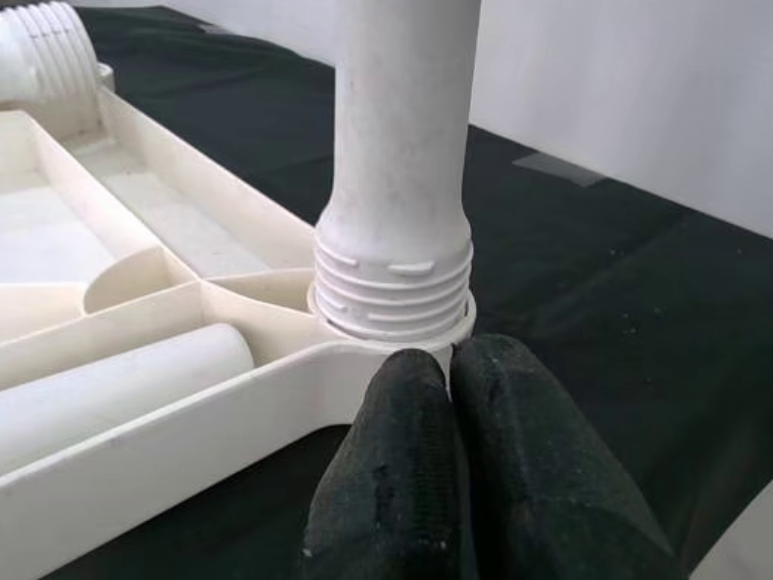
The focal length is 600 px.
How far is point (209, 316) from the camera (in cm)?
21.8
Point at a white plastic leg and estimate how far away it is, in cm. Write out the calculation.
Position in the image: (393, 233)
Edges: (337, 139), (463, 148)
Size in pixels = sqrt((463 - 337)**2 + (148 - 139)**2) = 126 px
Physical size ~ 4.0 cm
Depth = focal length * physical size / size in pixels = 600 * 4.0 / 126 = 19.0 cm
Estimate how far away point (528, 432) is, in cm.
6.7
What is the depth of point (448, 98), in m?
0.178
